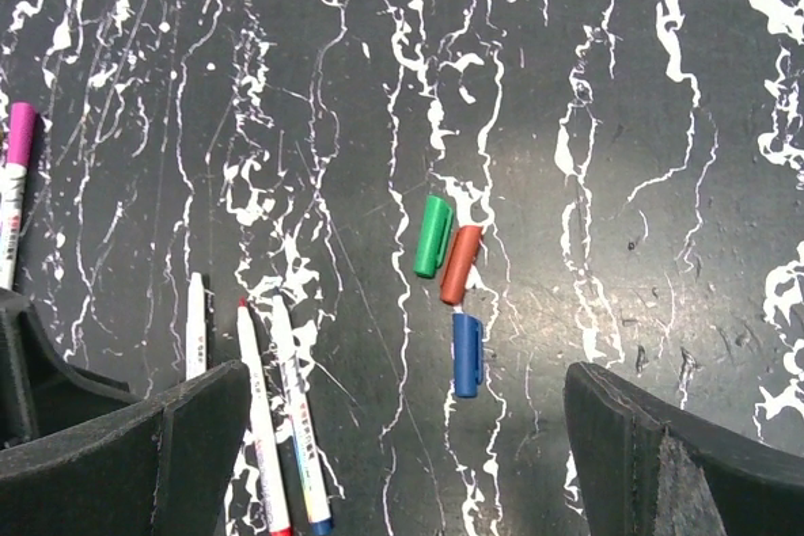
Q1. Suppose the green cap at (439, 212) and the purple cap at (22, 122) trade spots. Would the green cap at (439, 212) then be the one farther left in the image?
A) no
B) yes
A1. B)

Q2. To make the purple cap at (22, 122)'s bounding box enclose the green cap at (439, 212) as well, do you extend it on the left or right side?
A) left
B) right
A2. B)

